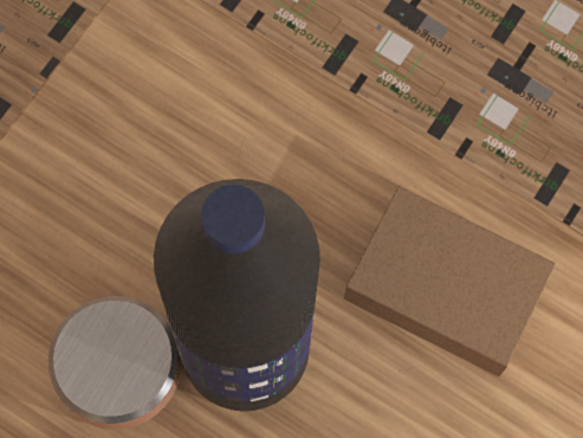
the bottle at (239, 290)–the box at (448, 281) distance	27.3 cm.
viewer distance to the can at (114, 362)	93.2 cm.
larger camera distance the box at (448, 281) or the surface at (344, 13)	The surface at (344, 13).
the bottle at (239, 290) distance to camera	70.9 cm.
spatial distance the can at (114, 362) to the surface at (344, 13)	109.2 cm.
